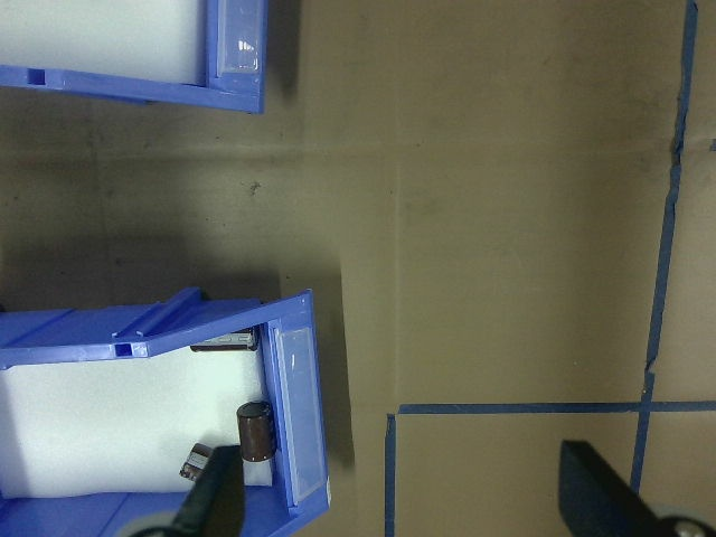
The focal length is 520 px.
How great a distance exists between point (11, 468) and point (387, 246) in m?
0.387

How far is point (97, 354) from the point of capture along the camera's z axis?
0.329 meters

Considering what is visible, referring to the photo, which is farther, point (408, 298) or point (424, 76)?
point (408, 298)

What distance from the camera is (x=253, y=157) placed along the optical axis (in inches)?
17.12

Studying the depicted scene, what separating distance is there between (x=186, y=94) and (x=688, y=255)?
42.7 centimetres

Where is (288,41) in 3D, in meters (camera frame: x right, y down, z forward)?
(-0.060, -0.180, 0.413)

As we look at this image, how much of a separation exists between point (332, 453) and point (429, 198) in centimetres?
26.0

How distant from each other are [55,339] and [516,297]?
36.4 cm

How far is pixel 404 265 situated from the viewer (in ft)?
1.491

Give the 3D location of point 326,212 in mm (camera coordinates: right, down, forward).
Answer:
(-31, -48, 445)

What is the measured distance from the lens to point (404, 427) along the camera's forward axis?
0.491m

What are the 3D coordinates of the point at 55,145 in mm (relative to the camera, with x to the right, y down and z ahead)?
(-259, -103, 435)

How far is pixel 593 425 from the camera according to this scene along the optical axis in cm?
48.8

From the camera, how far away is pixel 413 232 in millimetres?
448

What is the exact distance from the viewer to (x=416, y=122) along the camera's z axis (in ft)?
1.399

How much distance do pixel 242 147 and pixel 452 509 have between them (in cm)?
39.7

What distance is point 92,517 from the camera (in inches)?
17.19

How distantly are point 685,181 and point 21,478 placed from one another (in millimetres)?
634

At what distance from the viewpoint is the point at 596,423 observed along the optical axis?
1.599ft

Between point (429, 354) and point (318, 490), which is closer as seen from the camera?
point (318, 490)
